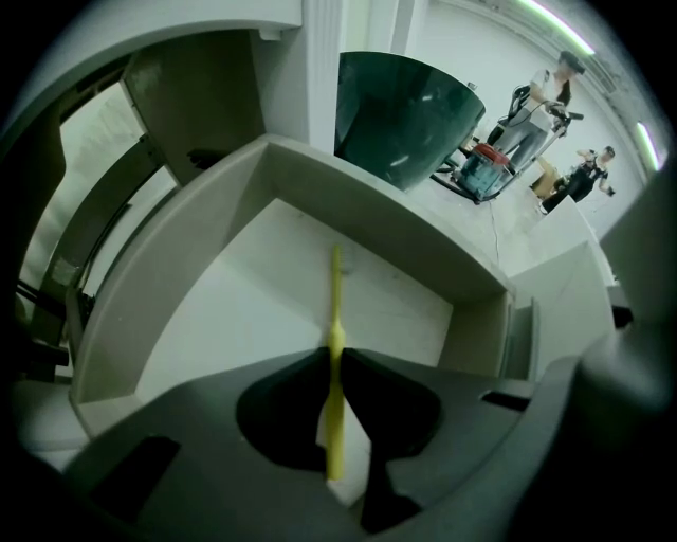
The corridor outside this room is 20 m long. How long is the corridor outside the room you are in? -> 20 m
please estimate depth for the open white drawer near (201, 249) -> 9.4 cm or so.
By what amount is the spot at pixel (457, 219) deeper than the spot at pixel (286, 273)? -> About 79.7 cm.
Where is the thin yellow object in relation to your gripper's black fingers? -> Between them
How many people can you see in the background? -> Two people
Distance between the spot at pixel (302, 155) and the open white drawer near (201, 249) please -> Approximately 9.9 cm.
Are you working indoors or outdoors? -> Indoors
